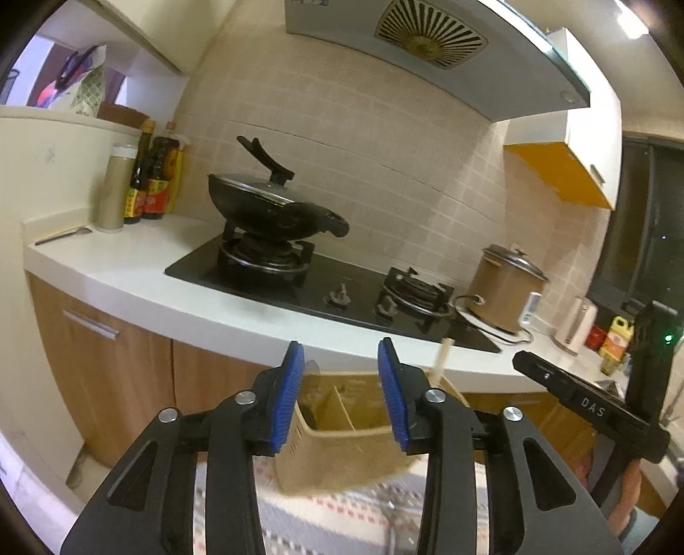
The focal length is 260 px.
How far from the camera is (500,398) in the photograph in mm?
496

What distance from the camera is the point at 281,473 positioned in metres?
0.22

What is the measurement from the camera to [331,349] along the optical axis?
0.35m

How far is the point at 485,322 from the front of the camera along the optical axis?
0.77m

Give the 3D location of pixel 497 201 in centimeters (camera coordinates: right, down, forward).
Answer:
(66.7, -35.0, 95.0)

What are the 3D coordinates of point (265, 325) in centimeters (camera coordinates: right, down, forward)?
(-10.5, 5.8, 34.7)

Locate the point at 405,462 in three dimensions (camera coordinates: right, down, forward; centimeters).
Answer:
(8.0, 22.6, 26.7)

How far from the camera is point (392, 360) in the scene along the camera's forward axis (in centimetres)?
9.9

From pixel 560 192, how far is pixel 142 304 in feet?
5.28

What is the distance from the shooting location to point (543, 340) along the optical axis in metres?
0.85

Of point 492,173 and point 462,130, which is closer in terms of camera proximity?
point 462,130

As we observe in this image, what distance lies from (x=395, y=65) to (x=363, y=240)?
69.6 cm

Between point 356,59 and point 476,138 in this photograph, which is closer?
point 356,59

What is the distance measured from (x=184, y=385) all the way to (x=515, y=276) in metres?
0.90

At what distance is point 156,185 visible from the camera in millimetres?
567

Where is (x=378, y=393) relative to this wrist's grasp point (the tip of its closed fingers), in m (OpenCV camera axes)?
(0.042, 0.090, 0.146)

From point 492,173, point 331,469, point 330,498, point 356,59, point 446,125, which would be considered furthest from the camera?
point 492,173

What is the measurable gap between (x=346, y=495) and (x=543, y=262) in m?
1.42

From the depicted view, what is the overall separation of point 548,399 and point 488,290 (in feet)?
1.37

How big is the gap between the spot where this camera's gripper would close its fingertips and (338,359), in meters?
0.23

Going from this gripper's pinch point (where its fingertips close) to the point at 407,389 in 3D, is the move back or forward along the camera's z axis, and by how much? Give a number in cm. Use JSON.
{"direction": "back", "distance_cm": 4.9}

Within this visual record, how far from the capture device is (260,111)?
714mm

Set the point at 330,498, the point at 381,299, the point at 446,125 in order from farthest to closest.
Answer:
1. the point at 446,125
2. the point at 381,299
3. the point at 330,498

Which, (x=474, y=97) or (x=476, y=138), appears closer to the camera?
(x=474, y=97)

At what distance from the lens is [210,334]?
314 mm

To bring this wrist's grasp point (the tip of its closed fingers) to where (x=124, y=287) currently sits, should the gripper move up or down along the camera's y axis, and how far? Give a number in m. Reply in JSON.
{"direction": "up", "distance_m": 0.029}

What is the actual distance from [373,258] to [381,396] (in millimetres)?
715
